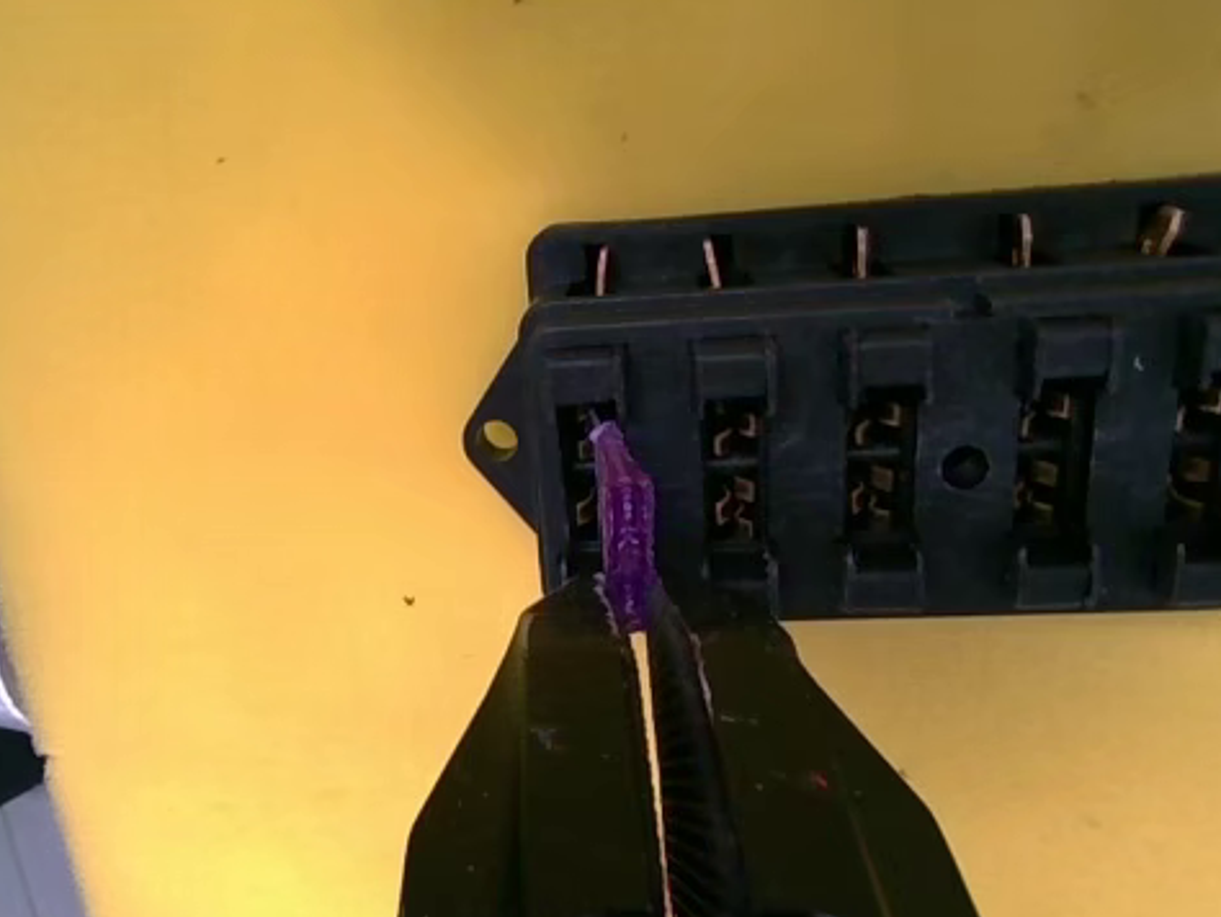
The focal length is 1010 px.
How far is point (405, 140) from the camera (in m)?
0.12
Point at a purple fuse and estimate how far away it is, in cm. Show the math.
Location: (622, 526)
Edge pixels: (617, 424), (639, 629)
Size in pixels = sqrt((639 - 617)^2 + (629 - 424)^2) = 206 px
Real size ≈ 2.1 cm
Depth = focal length * real size / size in pixels = 1010 * 2.1 / 206 = 10.3 cm
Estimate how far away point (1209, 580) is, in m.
0.10
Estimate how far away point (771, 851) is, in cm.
6.1
